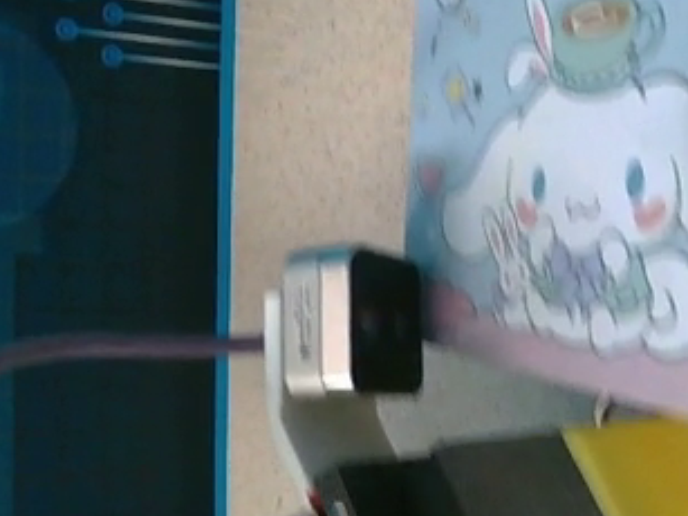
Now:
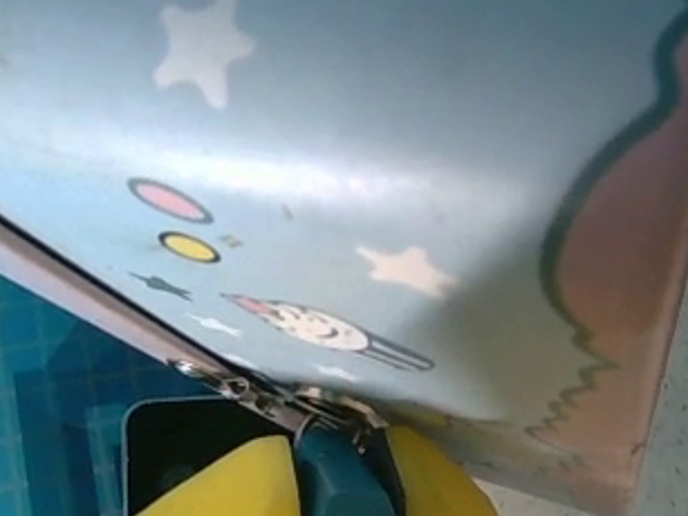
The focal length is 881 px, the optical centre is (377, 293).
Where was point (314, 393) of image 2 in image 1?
moved
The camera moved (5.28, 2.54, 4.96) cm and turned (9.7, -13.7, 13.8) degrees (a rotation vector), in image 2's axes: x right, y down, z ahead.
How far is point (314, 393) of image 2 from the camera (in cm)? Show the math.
In image 1: it moved, so can't triangulate
Estimated depth ≈ 12.4 cm
